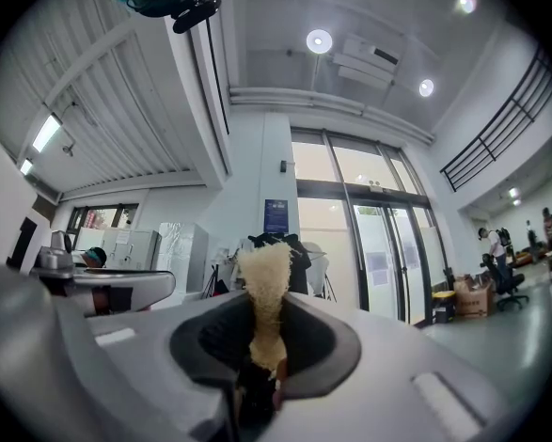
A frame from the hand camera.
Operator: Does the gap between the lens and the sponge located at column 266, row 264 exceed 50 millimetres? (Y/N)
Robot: Y
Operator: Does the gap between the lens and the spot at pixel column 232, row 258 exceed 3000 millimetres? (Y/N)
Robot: N
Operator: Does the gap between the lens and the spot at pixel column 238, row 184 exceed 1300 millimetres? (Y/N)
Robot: Y
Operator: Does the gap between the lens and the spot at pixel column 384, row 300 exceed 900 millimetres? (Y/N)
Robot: Y
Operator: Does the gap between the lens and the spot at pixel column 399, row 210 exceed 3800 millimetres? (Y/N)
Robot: N
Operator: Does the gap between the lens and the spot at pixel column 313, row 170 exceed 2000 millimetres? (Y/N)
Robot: Y
